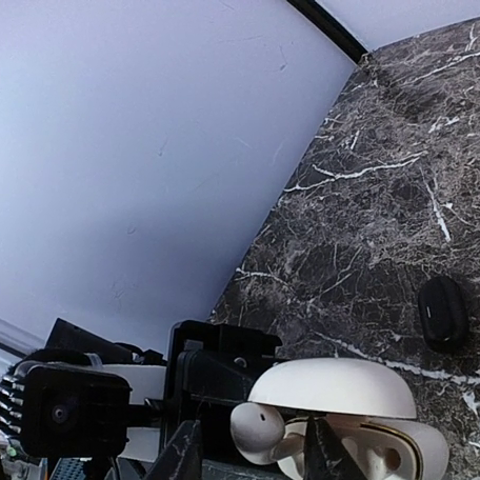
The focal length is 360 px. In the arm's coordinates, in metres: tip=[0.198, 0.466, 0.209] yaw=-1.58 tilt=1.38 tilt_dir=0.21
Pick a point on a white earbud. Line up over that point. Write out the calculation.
White earbud: pixel (256, 423)
Where the gripper would land: (253, 436)
Error right in the image ≈ 0.006 m
Error up in the image ≈ 0.002 m
Image right, in the arm's axes = (cos(yaw), sin(yaw)) = (cos(-1.58), sin(-1.58)) = (-0.009, -1.000)
Image up, in the arm's axes = (-sin(yaw), cos(yaw)) = (1.000, -0.009)
Move = error right × image right + error up × image up = 0.006 × (-0.009, -1.000) + 0.002 × (1.000, -0.009) = (0.002, -0.006) m
Goal = tip + move = (0.198, 0.466) + (0.002, -0.006) = (0.200, 0.460) m
Length of the move = √(0.002² + (-0.006)²) = 0.006 m
Lined up to begin with (within 0.02 m)? 0.006 < 0.02, so yes
